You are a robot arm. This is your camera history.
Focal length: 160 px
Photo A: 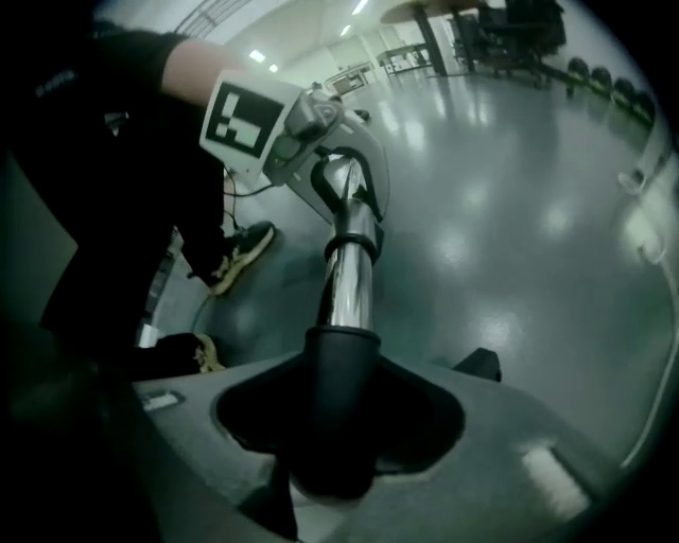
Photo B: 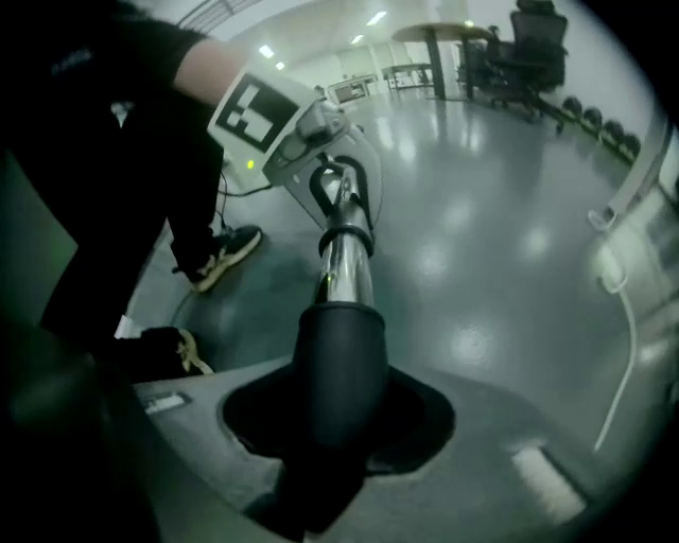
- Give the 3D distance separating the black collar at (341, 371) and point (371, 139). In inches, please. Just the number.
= 38.6
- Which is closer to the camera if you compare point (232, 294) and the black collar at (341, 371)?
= black collar at (341, 371)
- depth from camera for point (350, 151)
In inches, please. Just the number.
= 5.8
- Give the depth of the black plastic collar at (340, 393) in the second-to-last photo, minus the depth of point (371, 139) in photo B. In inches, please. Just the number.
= -24.0
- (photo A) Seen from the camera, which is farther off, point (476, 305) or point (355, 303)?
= point (476, 305)
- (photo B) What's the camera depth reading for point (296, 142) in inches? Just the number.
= 5.1
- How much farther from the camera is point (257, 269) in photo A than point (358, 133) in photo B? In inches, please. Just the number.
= 12.6
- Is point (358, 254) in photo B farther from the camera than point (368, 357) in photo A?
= Yes
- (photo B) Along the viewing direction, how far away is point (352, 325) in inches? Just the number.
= 3.5
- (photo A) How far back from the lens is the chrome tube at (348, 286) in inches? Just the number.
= 4.4
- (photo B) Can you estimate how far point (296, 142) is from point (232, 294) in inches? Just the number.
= 18.1
